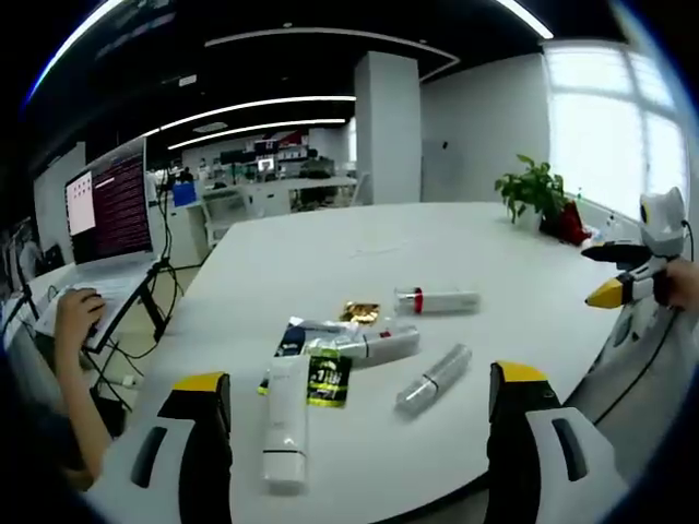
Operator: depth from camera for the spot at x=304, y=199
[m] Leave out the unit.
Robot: 3.418
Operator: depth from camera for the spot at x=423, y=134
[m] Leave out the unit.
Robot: 3.452
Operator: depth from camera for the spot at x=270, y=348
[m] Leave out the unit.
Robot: 0.332
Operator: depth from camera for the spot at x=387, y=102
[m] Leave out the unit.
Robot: 2.430
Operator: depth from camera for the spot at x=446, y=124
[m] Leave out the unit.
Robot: 2.896
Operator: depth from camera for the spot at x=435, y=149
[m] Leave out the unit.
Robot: 3.274
